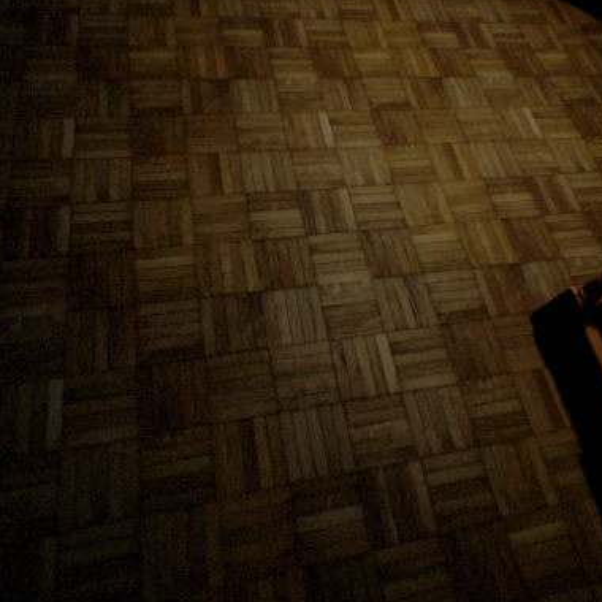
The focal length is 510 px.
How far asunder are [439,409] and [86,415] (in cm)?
133

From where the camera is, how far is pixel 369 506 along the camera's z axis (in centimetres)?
191

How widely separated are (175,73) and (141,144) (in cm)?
51

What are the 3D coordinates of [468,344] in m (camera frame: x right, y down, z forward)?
(0.72, 0.18, 2.21)

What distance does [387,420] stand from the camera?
6.67 ft

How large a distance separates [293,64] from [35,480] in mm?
2295

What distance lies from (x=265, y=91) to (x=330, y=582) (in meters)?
2.22

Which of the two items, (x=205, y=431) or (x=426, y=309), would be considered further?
(x=426, y=309)

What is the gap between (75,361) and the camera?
195 cm

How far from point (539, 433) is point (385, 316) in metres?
0.76

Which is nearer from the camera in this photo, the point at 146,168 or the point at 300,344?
the point at 300,344

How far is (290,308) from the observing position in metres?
2.15

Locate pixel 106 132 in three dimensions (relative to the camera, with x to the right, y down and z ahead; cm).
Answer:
(-93, -81, 237)

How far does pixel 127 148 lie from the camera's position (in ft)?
7.70

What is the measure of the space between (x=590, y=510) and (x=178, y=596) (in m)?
1.51

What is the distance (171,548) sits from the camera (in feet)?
5.83

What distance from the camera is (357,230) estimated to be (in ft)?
7.72

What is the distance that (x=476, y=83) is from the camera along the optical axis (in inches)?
114

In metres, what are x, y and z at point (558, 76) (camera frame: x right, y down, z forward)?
(1.64, -1.43, 3.02)

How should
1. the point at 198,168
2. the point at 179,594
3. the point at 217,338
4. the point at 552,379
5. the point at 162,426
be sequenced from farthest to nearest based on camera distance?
the point at 198,168, the point at 552,379, the point at 217,338, the point at 162,426, the point at 179,594

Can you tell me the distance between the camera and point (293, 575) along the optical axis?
1.80 metres

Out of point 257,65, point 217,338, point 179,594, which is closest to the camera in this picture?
point 179,594

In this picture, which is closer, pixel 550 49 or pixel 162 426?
pixel 162 426
